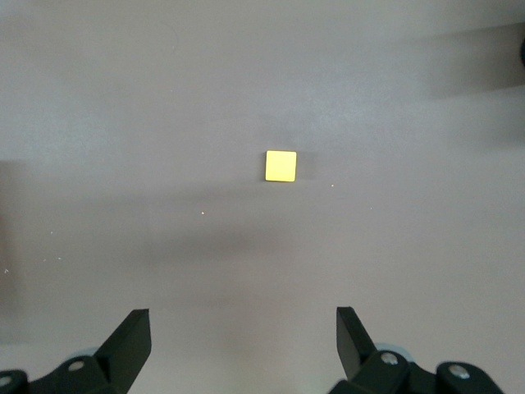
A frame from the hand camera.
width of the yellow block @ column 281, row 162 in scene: 2.0 inches.
